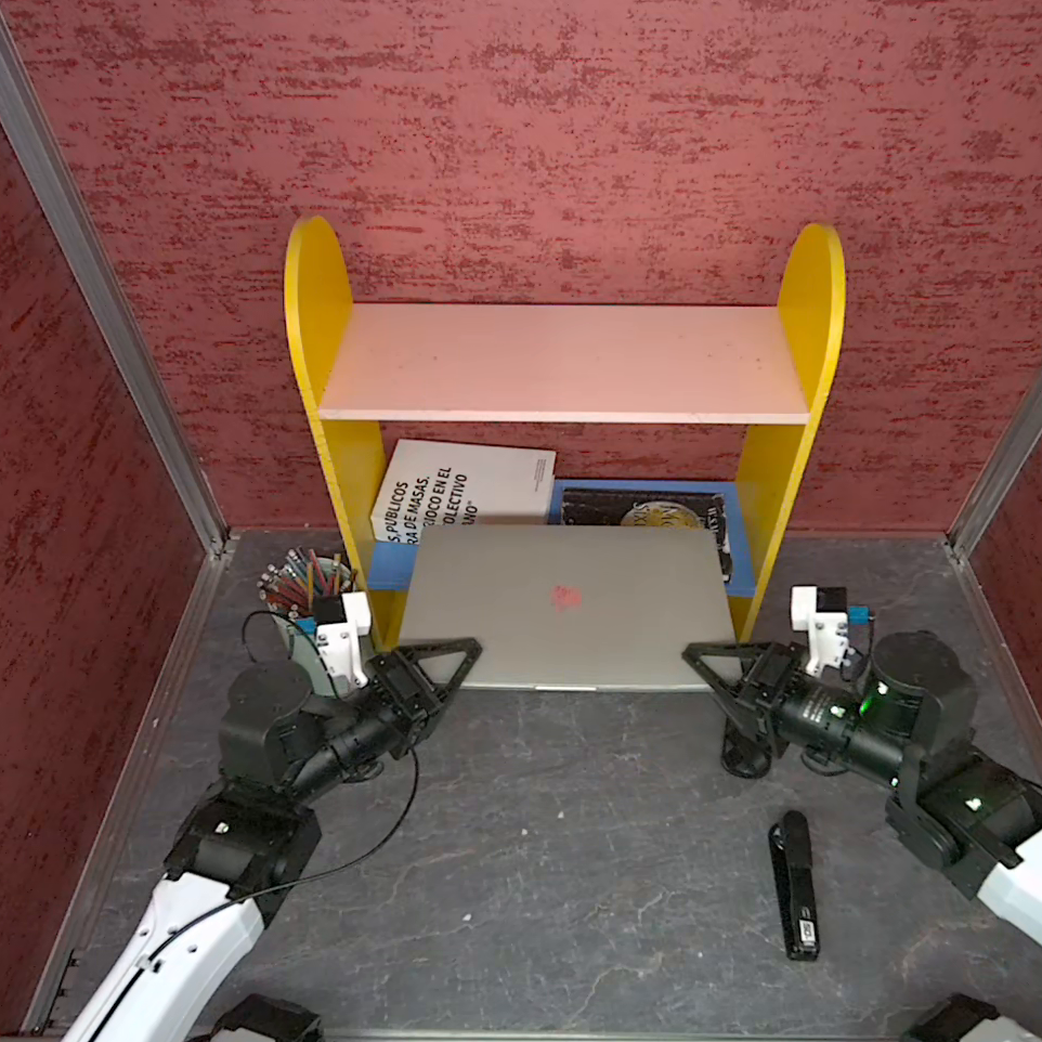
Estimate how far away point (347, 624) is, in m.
0.664
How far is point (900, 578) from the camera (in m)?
1.186
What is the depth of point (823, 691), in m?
0.618
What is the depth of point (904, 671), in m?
0.535
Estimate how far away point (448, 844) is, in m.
0.912
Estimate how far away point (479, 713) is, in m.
1.021
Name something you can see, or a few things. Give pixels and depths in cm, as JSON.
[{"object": "black stapler", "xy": [802, 933], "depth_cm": 82.1}]
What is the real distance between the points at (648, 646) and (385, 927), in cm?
44.5
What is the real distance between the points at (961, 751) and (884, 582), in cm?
67.6
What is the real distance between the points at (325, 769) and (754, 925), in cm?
51.9
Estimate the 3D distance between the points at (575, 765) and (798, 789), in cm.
27.6
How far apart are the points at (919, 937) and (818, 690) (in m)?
0.420
